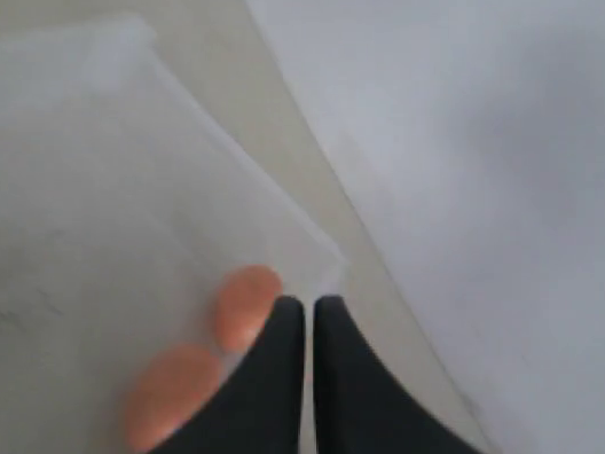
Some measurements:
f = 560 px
In this image, the depth of pixel [133, 220] is roughly 36 cm.
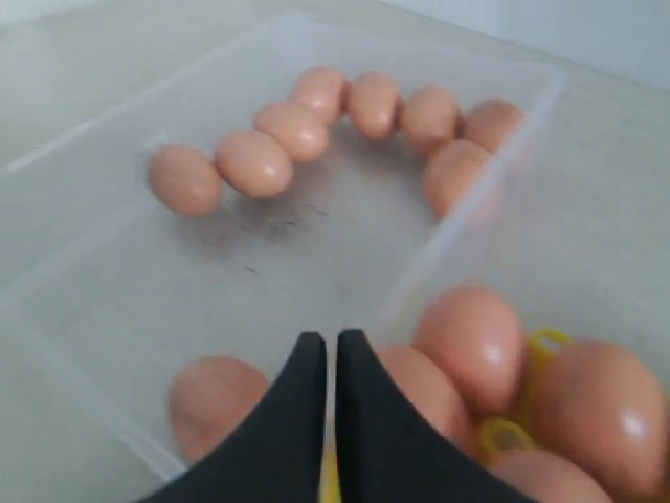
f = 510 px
In this image, the depth of pixel [579, 380] is roughly 16 cm.
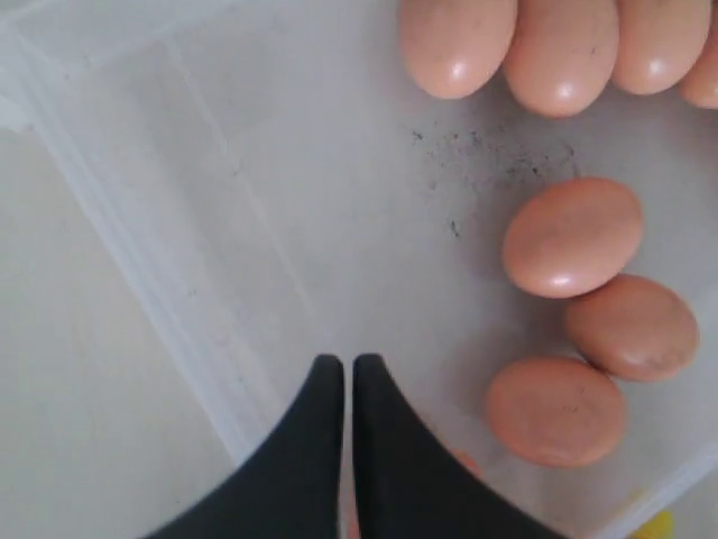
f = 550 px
In this image, the depth of pixel [467, 476] is roughly 7 cm.
